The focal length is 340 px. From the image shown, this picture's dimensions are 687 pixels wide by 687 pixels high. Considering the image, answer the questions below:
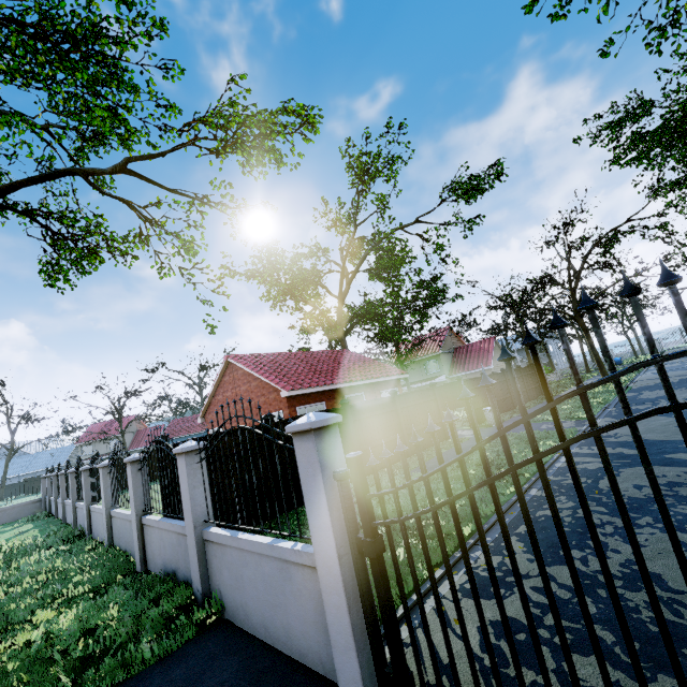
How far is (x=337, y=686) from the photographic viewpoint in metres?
3.32

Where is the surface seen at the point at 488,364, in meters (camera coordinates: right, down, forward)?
(15.98, 2.30, 37.75)

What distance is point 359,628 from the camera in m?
3.08

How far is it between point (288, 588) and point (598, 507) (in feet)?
17.4

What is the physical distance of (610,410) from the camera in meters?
14.8

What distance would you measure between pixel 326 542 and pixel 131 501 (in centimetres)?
681

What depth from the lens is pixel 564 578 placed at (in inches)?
163

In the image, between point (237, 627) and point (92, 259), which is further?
point (92, 259)

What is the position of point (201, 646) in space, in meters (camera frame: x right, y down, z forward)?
(-1.84, 3.92, 4.45)

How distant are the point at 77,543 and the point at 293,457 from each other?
8.36 m

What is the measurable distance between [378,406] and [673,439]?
8094 millimetres

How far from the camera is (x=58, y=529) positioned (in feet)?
47.7

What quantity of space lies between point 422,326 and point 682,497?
91.7ft

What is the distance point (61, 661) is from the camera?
459cm

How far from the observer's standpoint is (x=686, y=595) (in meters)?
3.43

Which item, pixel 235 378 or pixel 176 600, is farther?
pixel 235 378

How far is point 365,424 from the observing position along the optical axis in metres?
12.0

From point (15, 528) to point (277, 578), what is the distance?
21.9 meters

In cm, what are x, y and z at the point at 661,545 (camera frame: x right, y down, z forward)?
(401, 255, 433)

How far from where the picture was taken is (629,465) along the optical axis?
7488 millimetres

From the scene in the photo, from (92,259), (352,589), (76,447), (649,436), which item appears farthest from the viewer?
(76,447)

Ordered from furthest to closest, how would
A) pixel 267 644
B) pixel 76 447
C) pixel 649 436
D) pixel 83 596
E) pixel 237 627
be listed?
pixel 76 447, pixel 649 436, pixel 83 596, pixel 237 627, pixel 267 644
